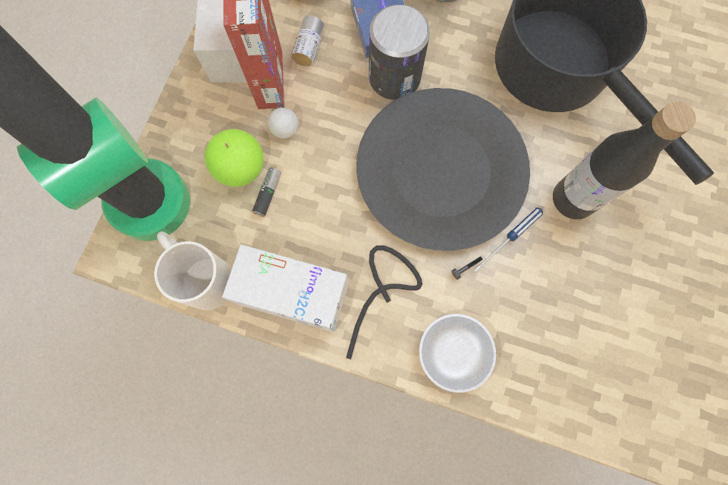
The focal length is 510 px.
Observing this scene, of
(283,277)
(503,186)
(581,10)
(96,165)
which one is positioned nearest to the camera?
(96,165)

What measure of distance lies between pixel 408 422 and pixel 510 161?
3.005ft

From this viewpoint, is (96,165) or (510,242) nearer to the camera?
(96,165)

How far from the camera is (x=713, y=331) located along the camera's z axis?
0.640m

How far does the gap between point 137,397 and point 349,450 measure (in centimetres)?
59.8

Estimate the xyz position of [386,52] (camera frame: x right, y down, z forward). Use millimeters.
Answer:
(27, -230, 611)

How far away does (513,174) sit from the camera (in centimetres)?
67.5

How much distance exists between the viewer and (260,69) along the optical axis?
2.021ft

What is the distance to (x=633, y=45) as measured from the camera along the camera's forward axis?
65.2 centimetres

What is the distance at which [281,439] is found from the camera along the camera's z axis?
1359 millimetres

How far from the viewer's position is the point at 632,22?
2.172 feet

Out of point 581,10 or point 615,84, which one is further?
point 581,10

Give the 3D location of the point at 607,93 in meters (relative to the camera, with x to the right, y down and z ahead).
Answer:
(0.346, -0.211, 0.717)

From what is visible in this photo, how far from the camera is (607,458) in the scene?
1.983 ft

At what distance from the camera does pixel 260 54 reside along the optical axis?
1.925ft

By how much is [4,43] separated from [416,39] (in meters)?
0.418

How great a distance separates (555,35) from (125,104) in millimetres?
1345
